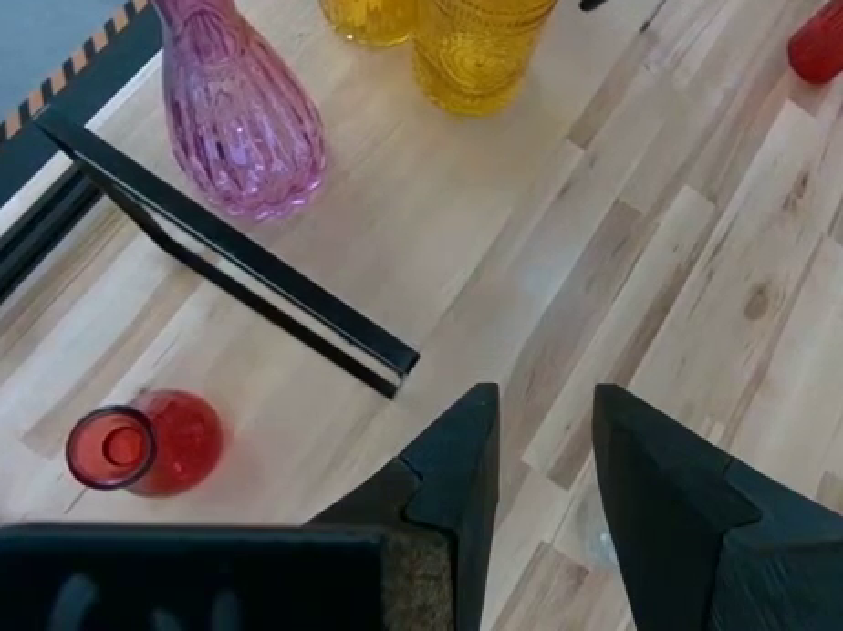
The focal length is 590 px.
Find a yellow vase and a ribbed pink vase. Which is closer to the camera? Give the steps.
Yellow vase: pixel (482, 17), depth ≈ 26.7 cm
Ribbed pink vase: pixel (243, 113), depth ≈ 23.8 cm
Depths: 23.8 < 26.7
Closer to the camera: ribbed pink vase
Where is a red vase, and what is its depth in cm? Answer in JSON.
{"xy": [145, 442], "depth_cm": 31.2}
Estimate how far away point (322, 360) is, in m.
0.432
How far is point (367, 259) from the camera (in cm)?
30.6
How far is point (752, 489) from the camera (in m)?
0.067
